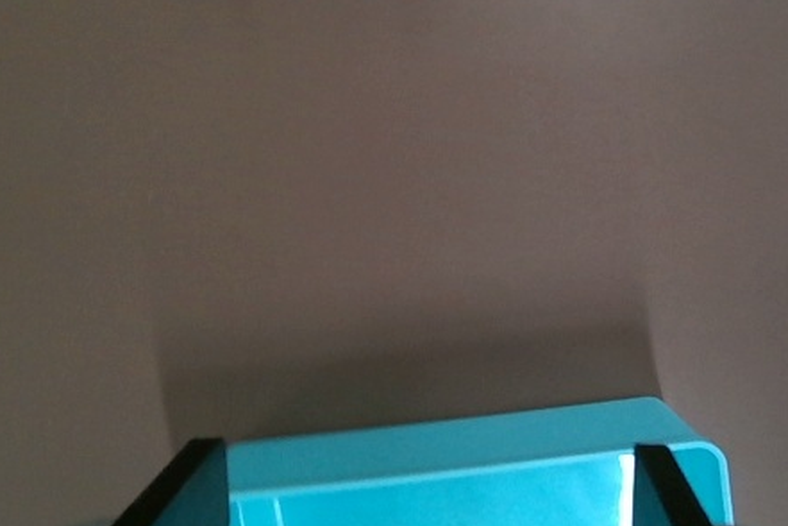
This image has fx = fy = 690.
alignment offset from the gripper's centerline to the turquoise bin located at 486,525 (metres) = 0.017 to the right, then 0.194 down
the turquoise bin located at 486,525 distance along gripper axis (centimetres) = 28.9
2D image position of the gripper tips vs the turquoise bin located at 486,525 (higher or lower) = higher
